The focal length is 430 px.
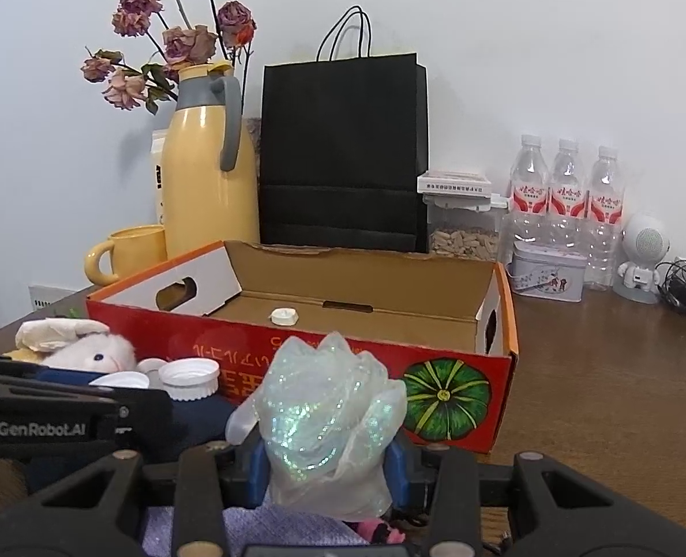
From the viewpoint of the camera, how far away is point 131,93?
22.70 inches

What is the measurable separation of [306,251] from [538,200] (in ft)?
1.175

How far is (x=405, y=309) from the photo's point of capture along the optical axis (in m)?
0.466

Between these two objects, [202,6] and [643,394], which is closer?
[643,394]

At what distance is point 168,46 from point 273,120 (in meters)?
0.205

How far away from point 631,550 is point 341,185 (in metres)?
0.606

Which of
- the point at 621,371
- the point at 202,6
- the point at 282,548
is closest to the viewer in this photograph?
the point at 282,548

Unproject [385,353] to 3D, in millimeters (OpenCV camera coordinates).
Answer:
(25, 43, 245)

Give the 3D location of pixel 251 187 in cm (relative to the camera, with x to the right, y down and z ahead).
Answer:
(-12.5, -12.8, 58.0)

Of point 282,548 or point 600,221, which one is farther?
point 600,221

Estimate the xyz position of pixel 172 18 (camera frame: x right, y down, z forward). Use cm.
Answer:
(-34.7, -56.0, 73.5)

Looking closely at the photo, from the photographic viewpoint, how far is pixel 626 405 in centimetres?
28.6

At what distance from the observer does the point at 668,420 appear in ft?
0.854

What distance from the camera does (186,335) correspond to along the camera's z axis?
0.283 meters

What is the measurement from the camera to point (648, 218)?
1.750 ft

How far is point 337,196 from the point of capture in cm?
62.8

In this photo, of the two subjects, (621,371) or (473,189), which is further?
(473,189)

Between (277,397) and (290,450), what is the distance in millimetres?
17

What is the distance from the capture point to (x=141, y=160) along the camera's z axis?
860 millimetres

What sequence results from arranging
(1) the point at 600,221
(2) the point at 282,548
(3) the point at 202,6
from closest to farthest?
(2) the point at 282,548, (1) the point at 600,221, (3) the point at 202,6

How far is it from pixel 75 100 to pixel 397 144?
861 mm

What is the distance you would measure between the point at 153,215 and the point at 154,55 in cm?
36.4

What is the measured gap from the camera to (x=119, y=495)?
6.4 centimetres
